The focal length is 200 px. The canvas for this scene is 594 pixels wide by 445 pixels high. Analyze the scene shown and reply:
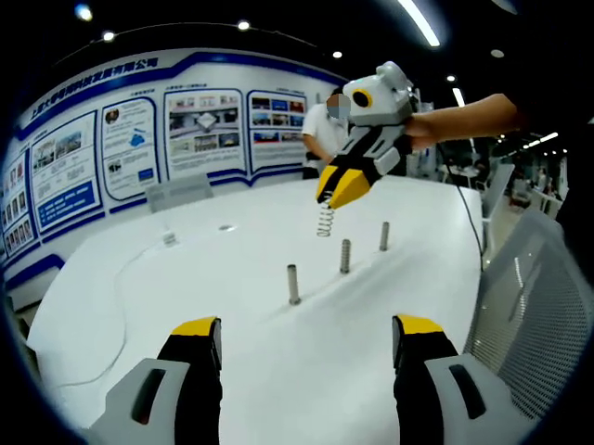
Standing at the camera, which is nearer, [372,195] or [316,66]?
[372,195]

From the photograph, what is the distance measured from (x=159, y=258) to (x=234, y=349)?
0.338m

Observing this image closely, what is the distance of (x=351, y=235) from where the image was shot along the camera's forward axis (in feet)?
1.487

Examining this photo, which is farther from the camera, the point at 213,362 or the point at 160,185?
the point at 160,185

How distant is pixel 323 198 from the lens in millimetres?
216

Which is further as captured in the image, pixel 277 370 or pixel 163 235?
pixel 163 235

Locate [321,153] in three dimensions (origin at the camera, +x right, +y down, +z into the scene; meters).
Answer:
(0.146, -0.586, 1.478)

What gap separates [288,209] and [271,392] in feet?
1.976

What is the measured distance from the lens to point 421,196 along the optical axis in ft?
2.788

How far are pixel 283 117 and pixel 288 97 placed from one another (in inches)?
12.55

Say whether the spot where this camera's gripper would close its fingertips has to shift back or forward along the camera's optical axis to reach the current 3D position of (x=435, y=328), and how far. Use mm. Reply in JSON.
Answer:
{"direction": "back", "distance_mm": 42}

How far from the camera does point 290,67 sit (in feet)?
7.038

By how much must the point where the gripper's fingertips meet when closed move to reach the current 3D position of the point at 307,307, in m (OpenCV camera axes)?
(0.002, 0.048, 0.130)

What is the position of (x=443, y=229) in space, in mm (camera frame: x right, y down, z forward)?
(392, 6, 450)

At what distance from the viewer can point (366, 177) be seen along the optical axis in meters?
0.194

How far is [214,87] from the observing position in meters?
1.669

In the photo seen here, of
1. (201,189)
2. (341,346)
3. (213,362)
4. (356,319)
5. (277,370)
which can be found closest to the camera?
(213,362)

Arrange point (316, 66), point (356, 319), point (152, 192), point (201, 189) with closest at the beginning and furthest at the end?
point (356, 319) < point (152, 192) < point (201, 189) < point (316, 66)

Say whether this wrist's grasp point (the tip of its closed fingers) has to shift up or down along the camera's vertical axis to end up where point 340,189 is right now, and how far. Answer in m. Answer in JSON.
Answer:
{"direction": "up", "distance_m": 0.097}

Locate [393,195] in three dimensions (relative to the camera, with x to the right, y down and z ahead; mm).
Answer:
(427, -153, 857)

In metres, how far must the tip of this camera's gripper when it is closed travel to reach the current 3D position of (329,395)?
0.096

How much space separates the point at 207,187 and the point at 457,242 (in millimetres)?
1256

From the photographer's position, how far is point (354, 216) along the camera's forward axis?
58.8 cm

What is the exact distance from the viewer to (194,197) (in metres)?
1.027

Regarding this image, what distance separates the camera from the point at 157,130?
1.434 metres

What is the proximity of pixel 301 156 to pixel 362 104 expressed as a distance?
2.667m

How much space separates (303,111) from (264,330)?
9.663 feet
